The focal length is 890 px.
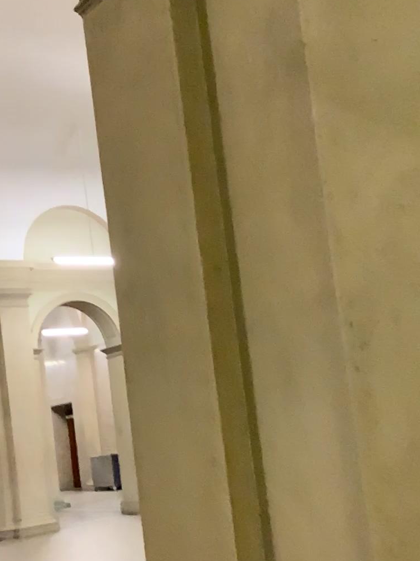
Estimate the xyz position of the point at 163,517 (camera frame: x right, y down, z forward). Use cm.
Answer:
(-15, 78, 290)

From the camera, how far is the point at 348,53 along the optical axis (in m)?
2.25

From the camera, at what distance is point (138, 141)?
3014 mm

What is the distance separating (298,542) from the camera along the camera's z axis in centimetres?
253

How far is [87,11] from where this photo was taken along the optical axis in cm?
332

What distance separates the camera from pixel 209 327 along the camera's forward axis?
9.05 feet

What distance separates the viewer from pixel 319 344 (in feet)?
7.94

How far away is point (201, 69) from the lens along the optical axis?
2.85 m

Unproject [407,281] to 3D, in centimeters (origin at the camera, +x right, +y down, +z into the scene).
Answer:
(46, 0, 210)

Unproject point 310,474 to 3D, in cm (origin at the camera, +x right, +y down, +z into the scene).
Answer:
(28, 54, 247)

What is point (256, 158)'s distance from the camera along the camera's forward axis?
2699mm

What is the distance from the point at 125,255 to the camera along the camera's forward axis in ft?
10.0

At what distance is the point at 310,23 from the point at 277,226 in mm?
570
